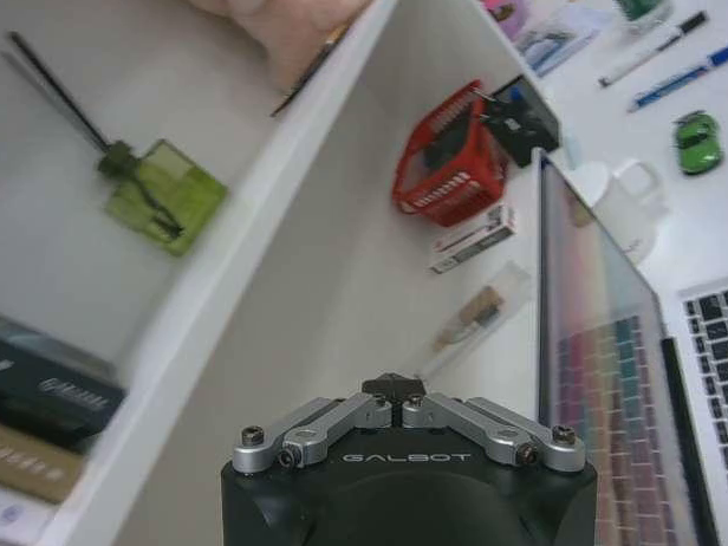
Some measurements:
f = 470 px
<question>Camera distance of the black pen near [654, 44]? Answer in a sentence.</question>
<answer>It's 68.5 cm away.</answer>
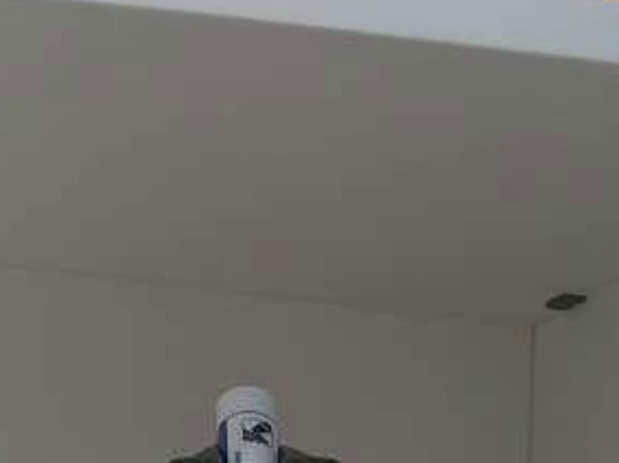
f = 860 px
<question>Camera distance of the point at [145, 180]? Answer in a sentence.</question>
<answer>It's 29.2 cm away.</answer>
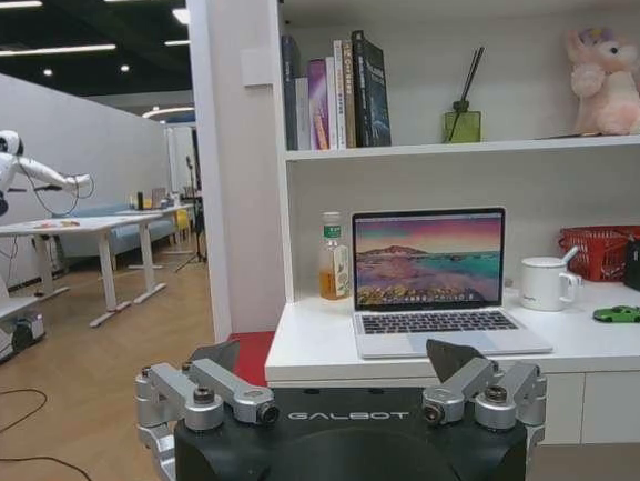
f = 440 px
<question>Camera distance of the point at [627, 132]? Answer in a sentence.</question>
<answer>It's 96.4 cm away.</answer>
